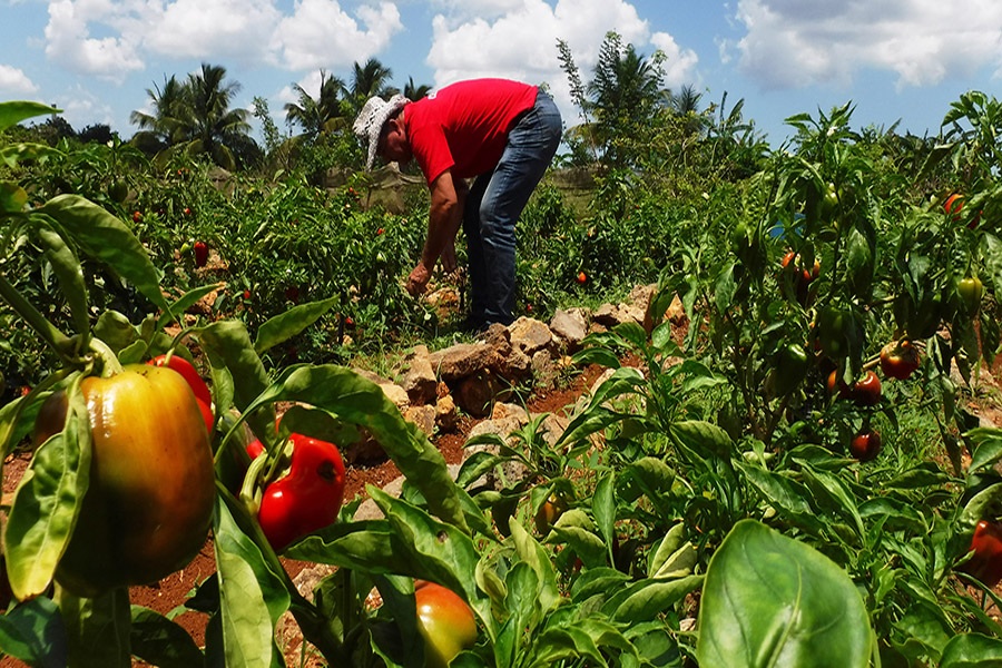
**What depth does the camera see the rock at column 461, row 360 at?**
4.58 metres, roughly.

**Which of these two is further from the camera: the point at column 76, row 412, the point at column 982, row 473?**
Looks like the point at column 982, row 473.

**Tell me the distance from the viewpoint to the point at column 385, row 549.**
It's roughly 2.11 metres from the lens.

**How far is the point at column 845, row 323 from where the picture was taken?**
I'd say 2.99 metres.

